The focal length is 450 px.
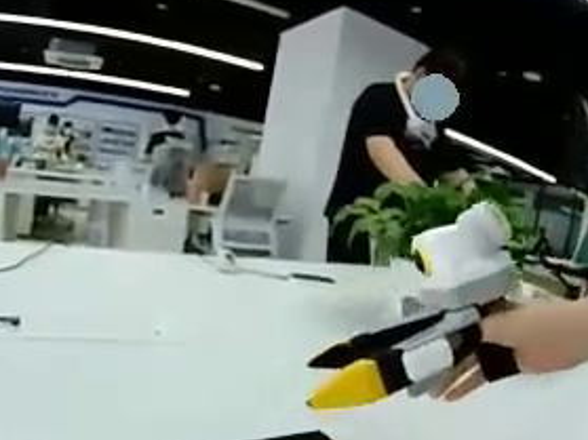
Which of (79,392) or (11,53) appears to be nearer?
(79,392)

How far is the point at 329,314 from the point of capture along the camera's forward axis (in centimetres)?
84.7

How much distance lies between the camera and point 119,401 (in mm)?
393

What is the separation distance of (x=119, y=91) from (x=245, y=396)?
5.509 metres

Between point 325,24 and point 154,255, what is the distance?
308.0cm

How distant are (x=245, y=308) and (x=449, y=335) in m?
0.554

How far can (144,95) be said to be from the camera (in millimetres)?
5300

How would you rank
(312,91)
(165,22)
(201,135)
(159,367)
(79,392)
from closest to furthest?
1. (79,392)
2. (159,367)
3. (312,91)
4. (165,22)
5. (201,135)

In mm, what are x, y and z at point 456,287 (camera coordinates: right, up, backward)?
(116, -47, -302)

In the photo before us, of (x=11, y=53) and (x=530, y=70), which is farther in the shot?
(x=11, y=53)

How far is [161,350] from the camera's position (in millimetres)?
540

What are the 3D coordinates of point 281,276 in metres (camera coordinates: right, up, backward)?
(-0.031, -0.143, -1.111)

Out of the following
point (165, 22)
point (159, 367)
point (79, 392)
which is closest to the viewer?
point (79, 392)

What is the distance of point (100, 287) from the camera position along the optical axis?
2.452ft

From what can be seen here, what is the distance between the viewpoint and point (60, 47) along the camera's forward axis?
4.660 metres

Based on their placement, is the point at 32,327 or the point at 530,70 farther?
the point at 530,70

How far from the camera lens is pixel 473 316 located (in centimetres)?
29.4

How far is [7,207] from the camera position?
233.7cm

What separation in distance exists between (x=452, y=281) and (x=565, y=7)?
3.360m

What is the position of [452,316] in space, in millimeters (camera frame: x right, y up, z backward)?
(114, -68, -300)

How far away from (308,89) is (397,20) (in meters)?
1.024

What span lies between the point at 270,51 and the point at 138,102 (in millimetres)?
1801

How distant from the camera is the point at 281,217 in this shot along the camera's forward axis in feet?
10.443
